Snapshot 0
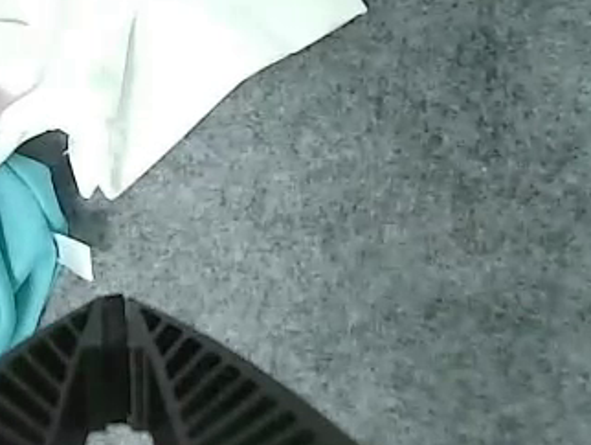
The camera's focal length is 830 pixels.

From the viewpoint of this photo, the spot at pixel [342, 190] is 26 cm away.
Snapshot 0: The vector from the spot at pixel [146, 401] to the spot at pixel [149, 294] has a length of 14 cm.
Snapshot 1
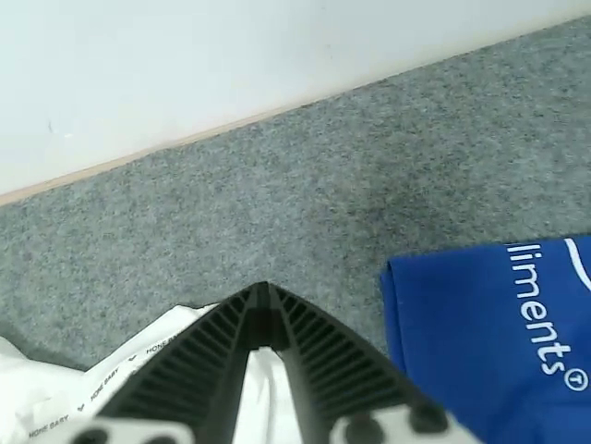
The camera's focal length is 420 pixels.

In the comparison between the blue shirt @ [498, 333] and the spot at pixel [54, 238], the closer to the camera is the blue shirt @ [498, 333].
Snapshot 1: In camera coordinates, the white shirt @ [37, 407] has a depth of 29 cm.
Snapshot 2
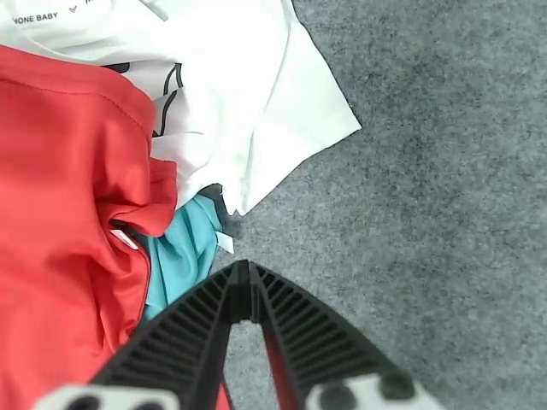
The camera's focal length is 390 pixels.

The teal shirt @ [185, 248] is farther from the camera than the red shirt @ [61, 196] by 6 cm.
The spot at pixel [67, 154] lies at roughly 18 cm from the camera.
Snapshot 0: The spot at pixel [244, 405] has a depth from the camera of 10 cm.
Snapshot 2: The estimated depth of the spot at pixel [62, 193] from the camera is 18 cm.
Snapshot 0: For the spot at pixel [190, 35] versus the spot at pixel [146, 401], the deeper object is the spot at pixel [190, 35].
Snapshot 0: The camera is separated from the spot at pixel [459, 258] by 27 cm.
